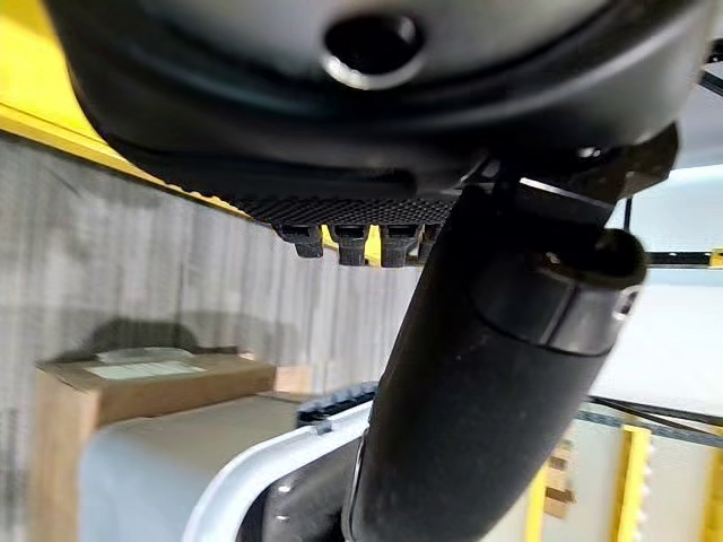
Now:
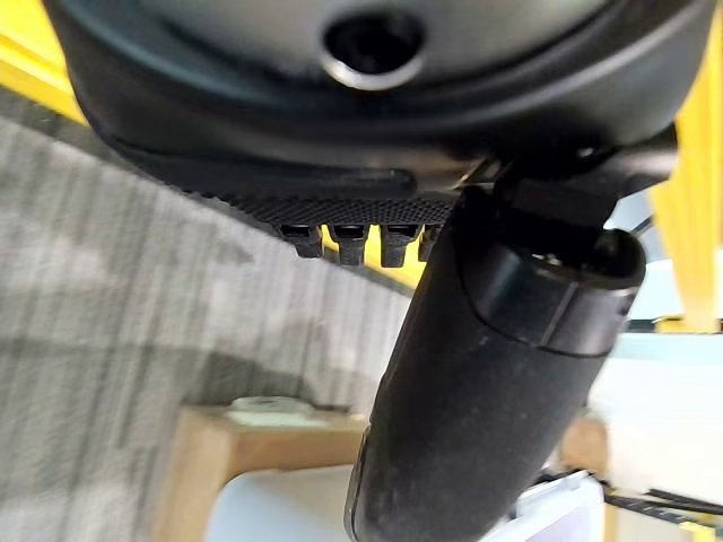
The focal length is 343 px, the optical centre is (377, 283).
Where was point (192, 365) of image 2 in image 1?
[42, 323]
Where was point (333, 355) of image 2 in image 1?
[213, 300]
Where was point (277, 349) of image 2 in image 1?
[143, 299]
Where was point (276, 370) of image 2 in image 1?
[145, 320]
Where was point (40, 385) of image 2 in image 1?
out of view
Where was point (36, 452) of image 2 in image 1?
out of view
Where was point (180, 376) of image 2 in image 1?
[27, 337]
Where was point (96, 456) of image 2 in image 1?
out of view
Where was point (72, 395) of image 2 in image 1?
out of view
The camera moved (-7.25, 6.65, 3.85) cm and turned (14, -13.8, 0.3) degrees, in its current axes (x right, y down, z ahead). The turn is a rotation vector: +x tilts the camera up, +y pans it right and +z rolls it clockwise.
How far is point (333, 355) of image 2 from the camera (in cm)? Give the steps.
Same point in image 1: (213, 300)
Lens distortion: small
Corrected for the turn = (213, 300) rotated by (-14, 13.8, -0.3) degrees = (302, 383)
Shift in x = 302 − 333 = -31 px
Pixels from centre = 302 − 377 = -75 px
Depth = (focal length × move right − pixels from centre × move ahead) / shift = (343 × (-7.25) − (-75) × 3.85) / (-31) = (-2486.75 − (-288.75)) / (-31) = -2198 / (-31) = 70.9 cm
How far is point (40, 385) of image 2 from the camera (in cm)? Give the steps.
Same point in image 1: out of view, so can't triangulate
Depth by eye ≈ 40.1 cm
